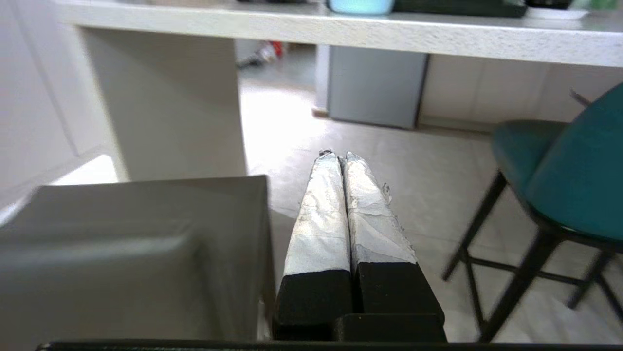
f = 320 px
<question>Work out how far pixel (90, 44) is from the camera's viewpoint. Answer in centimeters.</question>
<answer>60.9 cm</answer>
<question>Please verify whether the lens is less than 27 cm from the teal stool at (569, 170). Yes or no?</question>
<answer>No</answer>
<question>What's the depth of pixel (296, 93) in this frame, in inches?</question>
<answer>109.5 in</answer>
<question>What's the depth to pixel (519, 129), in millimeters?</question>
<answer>788 mm</answer>
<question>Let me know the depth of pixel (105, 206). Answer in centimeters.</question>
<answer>51.9 cm</answer>
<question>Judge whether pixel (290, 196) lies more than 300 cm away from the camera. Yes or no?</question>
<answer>No</answer>
